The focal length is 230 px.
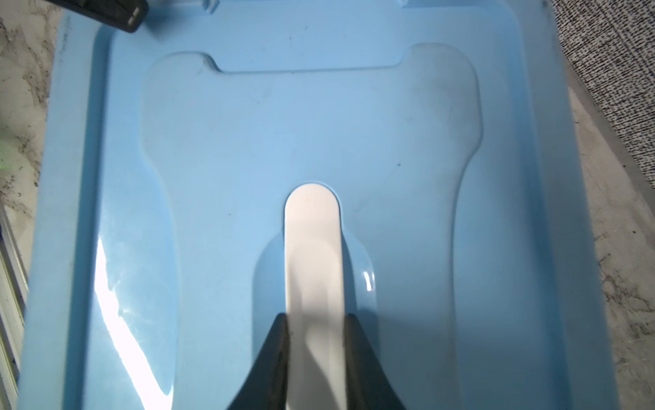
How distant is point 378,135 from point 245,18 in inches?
3.33

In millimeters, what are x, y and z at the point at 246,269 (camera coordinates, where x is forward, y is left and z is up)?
(99, 31, -30)

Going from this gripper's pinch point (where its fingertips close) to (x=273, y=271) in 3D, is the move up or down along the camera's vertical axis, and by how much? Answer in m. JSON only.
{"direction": "up", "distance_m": 0.020}

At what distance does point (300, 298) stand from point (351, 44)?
11.3cm

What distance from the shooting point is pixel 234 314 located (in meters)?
0.10

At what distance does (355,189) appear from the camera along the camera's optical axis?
0.338ft

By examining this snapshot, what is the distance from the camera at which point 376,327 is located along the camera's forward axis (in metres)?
0.10

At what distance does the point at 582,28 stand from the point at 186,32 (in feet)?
1.53

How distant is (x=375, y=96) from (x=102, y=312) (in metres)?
0.15

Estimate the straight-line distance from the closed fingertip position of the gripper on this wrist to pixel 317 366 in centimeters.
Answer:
1.2

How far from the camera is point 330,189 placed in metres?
0.10

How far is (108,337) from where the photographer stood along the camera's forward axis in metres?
0.10

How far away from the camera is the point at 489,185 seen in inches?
4.08

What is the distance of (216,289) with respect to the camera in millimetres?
98

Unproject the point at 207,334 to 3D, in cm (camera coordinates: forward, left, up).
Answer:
(9.5, 4.6, -5.4)

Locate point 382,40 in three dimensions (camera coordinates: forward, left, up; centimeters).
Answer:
(11.2, -3.2, 7.1)

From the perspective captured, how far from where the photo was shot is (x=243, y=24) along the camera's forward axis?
0.11m

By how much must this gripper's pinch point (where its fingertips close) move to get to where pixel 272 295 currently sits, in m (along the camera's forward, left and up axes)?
(0.004, 0.018, 0.011)

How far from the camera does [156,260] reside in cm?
10.0

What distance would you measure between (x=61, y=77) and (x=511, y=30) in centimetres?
21.5

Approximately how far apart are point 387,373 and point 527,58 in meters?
0.15

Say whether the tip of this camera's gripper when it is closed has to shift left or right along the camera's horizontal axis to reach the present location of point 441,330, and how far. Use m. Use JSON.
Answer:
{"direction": "right", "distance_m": 0.053}
